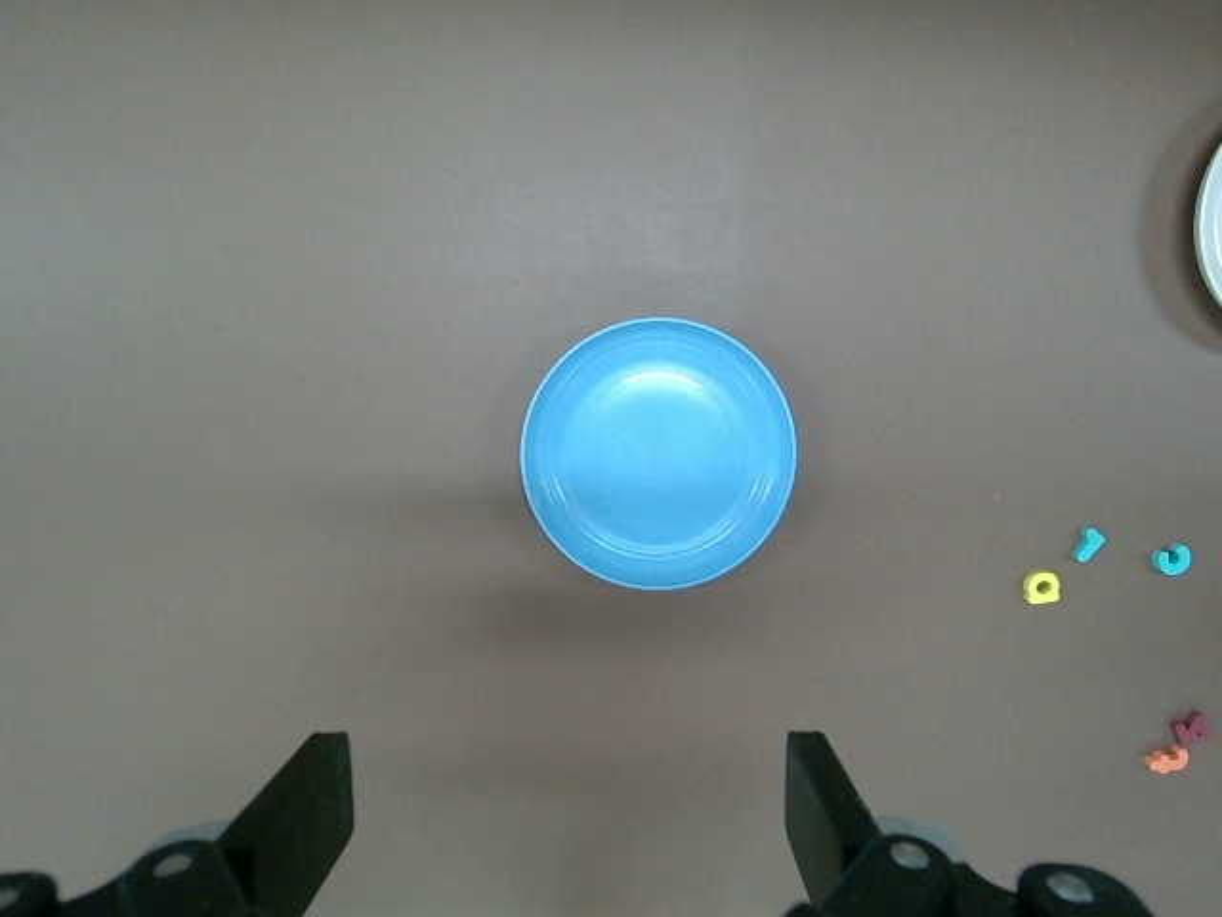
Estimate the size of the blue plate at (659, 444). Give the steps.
True size ≈ 19.8 cm
Edges: (522, 453), (795, 453)
Size in the image = 795 − 522 = 273 px
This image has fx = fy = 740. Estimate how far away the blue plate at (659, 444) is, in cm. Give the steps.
Distance = focal length × true size ÷ size in the image = 740 × 19.8 ÷ 273 = 53.7 cm
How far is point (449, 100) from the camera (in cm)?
51.5
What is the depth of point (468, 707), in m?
0.587
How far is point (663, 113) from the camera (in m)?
0.519
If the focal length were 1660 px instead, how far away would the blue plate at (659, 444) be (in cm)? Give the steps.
Distance = focal length × true size ÷ size in the image = 1660 × 19.8 ÷ 273 = 120.4 cm
